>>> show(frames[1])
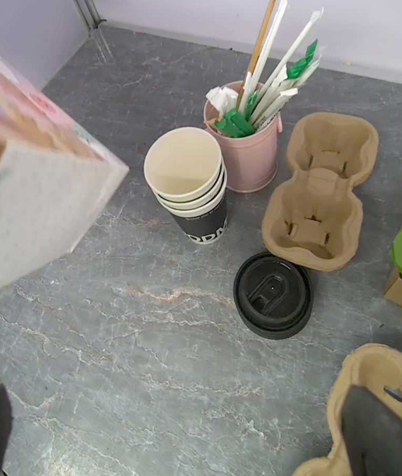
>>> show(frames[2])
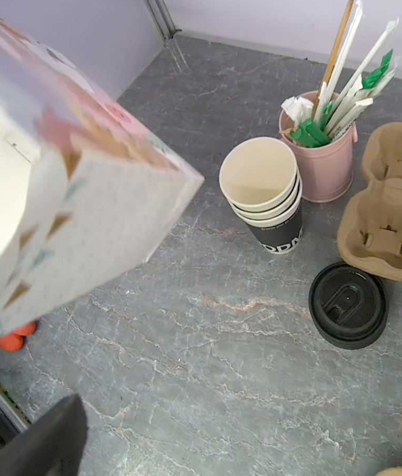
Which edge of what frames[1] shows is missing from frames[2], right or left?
Right.

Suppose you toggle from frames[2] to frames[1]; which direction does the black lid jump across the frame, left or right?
Left.

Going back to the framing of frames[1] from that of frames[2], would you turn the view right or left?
Right.

